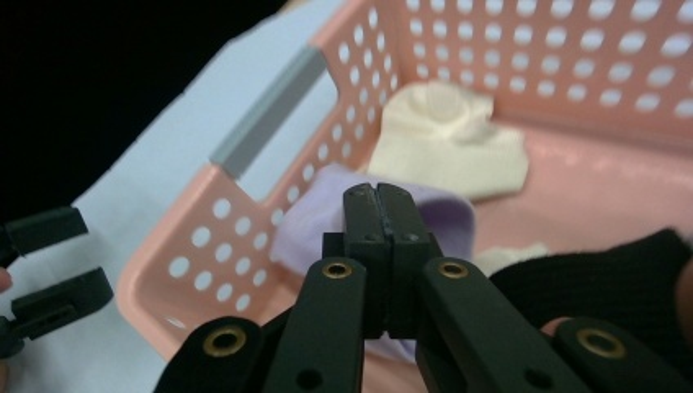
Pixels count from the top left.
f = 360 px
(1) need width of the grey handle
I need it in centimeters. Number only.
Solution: 1.5
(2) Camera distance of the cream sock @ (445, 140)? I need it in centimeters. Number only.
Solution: 20.9
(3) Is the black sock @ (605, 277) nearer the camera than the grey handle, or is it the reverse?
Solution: black sock
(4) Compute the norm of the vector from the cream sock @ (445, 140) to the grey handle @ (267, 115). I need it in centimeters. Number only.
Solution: 10.5
